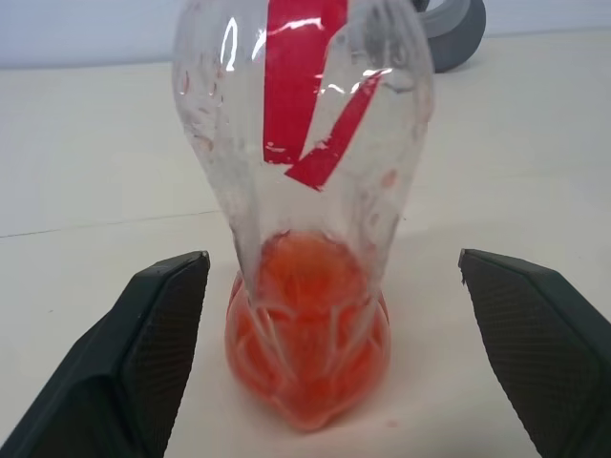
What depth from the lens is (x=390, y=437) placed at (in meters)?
0.121

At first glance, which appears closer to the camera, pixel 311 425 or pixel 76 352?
pixel 76 352

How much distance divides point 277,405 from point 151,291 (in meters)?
0.063

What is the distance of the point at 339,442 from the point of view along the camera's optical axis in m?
0.123

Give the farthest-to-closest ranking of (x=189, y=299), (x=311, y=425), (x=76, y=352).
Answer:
(x=311, y=425), (x=189, y=299), (x=76, y=352)

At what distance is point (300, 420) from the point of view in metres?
0.114

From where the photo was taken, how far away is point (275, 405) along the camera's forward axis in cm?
11.4

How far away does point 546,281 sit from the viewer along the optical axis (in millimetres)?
73

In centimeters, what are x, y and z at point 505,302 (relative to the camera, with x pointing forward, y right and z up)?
(8.1, 4.3, -1.6)

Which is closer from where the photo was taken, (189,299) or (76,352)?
(76,352)

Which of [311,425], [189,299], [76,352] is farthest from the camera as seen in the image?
[311,425]

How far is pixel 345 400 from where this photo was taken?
0.115 metres

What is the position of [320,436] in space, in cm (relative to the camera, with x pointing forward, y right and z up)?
(12.5, 0.5, -6.9)

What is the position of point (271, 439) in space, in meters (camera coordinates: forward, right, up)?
(0.123, -0.011, -0.069)

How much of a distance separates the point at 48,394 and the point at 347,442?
0.097 m

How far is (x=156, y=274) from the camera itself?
0.250ft

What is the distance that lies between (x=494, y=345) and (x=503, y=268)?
18mm

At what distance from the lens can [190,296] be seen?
0.281ft

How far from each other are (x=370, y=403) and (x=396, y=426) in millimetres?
11

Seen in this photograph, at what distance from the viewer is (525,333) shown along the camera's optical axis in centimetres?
7.4

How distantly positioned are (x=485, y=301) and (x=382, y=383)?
0.192 ft
